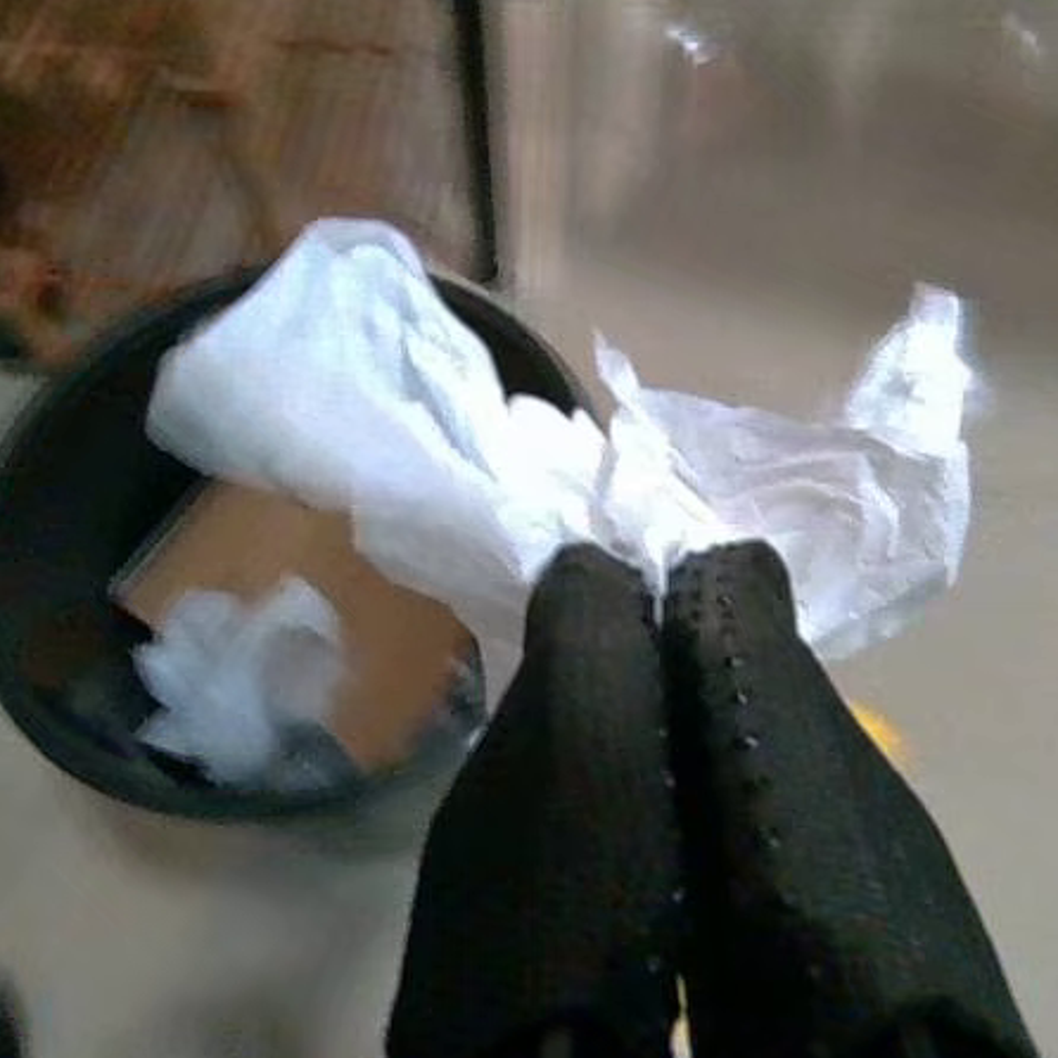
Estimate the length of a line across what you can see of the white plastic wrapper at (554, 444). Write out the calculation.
Real size: about 9.3 cm
Opposite edges: (152, 397), (969, 494)
Size in pixels = sqrt((969 - 152)^2 + (494 - 397)^2) = 823 px
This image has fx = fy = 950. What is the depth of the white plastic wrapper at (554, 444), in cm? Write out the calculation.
Distance = focal length * real size / size in pixels = 950 * 9.3 / 823 = 10.7 cm
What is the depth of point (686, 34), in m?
0.836
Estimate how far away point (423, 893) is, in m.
0.063
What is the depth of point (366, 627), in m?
0.435
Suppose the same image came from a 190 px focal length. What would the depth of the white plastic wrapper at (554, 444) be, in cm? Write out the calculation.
Distance = focal length * real size / size in pixels = 190 * 9.3 / 823 = 2.1 cm
